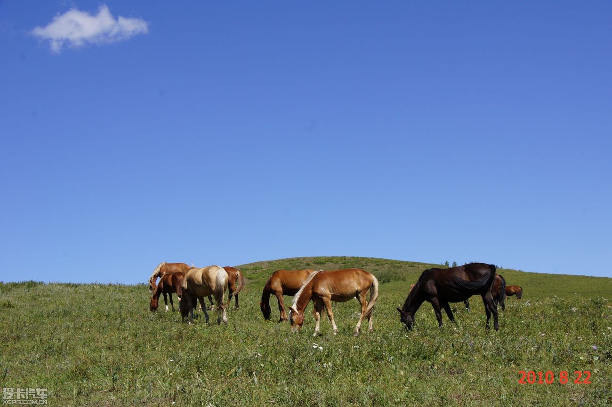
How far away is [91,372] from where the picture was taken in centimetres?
1034

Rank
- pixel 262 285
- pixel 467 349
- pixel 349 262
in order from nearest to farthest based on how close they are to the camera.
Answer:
pixel 467 349, pixel 262 285, pixel 349 262

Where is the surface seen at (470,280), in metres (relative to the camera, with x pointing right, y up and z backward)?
(5.27, -2.46, -16.31)

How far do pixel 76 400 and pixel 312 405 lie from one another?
4140 mm

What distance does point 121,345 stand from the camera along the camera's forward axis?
43.0 ft

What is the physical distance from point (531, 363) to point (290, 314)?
834 centimetres

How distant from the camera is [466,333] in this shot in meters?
13.0

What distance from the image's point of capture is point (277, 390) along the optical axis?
8.34 m

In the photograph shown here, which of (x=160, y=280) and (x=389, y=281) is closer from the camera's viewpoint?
(x=160, y=280)

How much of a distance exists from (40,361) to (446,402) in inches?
375

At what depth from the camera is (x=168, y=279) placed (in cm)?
2244

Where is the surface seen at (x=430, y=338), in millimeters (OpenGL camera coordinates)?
(2977, -3218, -12102)

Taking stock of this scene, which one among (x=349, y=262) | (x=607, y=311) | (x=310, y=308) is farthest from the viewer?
(x=349, y=262)

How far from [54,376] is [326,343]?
18.8ft

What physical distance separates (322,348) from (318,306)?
5.35 meters

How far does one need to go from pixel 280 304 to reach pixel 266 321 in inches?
49.0

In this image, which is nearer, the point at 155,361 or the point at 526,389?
the point at 526,389

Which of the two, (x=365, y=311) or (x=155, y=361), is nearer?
(x=155, y=361)

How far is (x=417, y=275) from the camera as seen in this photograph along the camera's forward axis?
43.5m

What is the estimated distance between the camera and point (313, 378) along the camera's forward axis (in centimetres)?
902

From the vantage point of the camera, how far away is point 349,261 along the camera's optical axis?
54469 millimetres

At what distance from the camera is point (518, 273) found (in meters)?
42.3

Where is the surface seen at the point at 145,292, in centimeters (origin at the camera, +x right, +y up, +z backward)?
(-882, -491, -2789)
